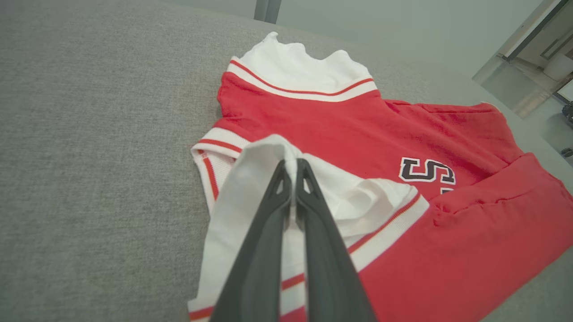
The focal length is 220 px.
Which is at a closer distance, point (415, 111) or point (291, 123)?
point (291, 123)

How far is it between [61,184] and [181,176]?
57 mm

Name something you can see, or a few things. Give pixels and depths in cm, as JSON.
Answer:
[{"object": "white sleeve", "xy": [358, 196], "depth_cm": 14.1}]

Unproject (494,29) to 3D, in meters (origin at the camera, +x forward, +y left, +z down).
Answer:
(0.754, -0.765, -0.457)

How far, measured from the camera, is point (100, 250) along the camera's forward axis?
96mm

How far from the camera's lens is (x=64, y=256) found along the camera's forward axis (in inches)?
3.57

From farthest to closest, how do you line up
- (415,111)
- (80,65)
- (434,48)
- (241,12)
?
(434,48) → (241,12) → (415,111) → (80,65)

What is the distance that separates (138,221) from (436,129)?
0.270 m

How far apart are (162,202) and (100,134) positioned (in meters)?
0.059

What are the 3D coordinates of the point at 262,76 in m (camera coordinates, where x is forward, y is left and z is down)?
(0.186, 0.019, -0.066)

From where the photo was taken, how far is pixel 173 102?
0.520 feet

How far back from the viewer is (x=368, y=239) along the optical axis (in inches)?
5.27

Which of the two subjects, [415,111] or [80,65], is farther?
[415,111]

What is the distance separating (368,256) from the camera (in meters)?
0.129

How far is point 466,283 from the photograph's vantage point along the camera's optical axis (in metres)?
0.135

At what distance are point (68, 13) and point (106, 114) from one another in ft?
0.499

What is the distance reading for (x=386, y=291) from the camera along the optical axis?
4.70 inches

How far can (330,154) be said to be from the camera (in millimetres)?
167
